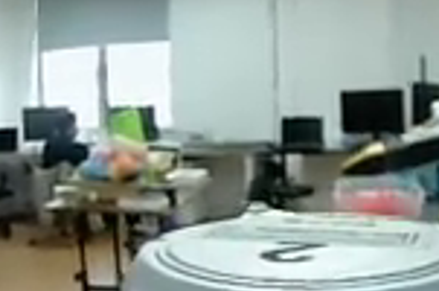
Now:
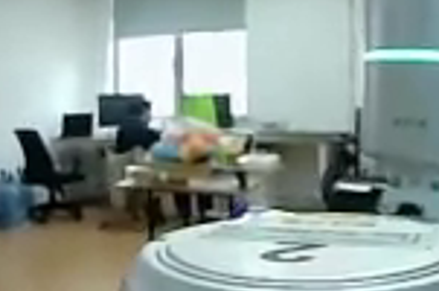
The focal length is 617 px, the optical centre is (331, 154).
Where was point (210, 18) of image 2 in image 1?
[134, 29]
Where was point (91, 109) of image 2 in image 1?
[16, 123]
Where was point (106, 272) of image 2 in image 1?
[39, 290]
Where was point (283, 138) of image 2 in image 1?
[209, 150]
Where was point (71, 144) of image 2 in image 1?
out of view
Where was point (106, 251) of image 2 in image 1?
[36, 269]
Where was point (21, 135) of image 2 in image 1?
out of view
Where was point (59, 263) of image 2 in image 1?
out of view
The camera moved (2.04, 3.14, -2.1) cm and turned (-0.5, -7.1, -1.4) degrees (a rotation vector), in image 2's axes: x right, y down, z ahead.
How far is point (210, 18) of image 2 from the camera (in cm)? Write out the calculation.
In image 1: (134, 29)
Lens distortion: too large to triangulate
Estimated depth: about 538.4 cm
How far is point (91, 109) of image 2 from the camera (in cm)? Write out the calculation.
In image 1: (16, 123)
Lens distortion: too large to triangulate
Estimated depth: about 579.1 cm
